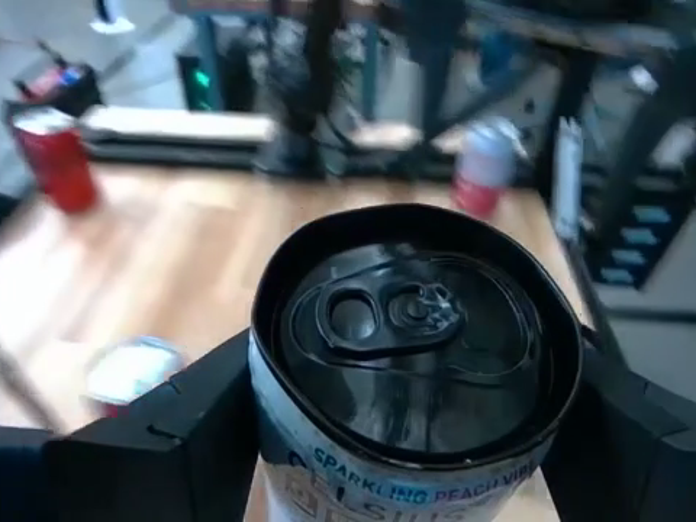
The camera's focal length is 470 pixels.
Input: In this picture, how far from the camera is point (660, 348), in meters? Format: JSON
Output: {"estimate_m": 1.365}
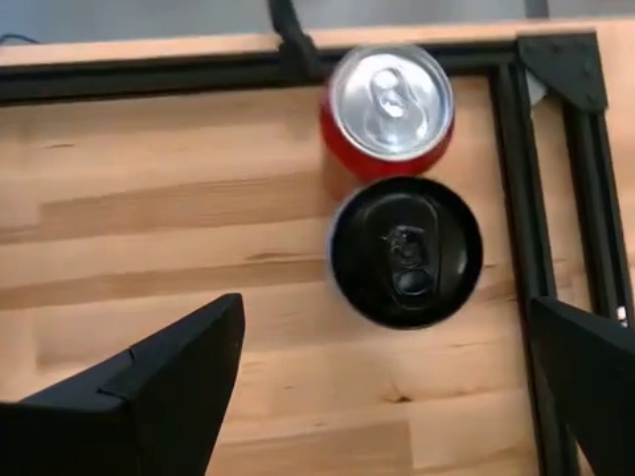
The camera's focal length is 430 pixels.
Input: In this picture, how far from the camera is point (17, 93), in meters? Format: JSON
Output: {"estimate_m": 0.309}
